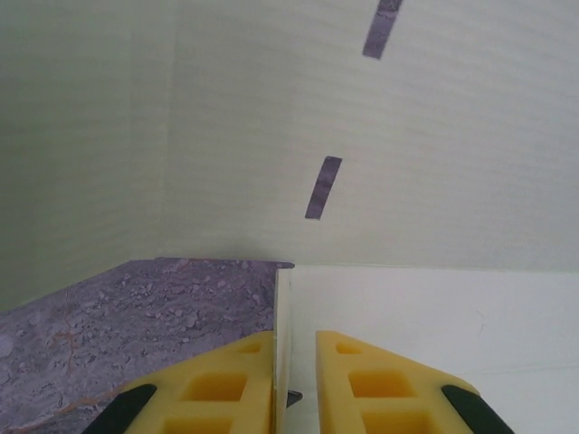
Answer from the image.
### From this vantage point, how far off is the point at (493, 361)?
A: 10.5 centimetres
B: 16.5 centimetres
B

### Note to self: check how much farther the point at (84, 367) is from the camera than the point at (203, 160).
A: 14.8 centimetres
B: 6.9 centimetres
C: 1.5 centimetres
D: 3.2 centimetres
B

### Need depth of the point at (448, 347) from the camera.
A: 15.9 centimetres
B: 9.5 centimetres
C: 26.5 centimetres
A

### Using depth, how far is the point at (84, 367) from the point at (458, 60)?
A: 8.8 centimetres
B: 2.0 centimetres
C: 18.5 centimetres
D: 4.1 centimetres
C

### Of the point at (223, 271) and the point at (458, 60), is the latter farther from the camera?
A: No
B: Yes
A

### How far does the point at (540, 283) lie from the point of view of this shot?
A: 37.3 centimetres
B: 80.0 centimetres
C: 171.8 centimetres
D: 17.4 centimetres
D

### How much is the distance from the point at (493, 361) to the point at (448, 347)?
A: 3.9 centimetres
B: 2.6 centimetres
B

